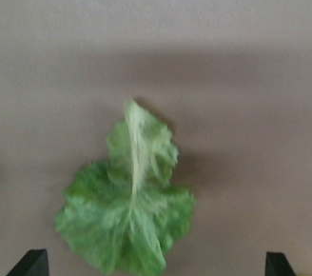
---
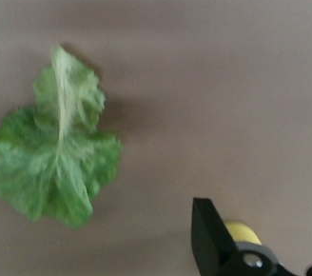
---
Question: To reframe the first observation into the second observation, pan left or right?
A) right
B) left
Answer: A

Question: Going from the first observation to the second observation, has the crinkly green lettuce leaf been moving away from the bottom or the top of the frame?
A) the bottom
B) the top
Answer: A

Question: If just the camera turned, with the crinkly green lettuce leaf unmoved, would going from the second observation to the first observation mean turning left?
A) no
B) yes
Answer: B

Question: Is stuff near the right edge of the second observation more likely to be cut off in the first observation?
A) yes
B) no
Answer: A

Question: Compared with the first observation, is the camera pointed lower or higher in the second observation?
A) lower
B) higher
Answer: A

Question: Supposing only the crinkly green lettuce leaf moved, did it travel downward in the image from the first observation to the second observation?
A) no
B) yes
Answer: A

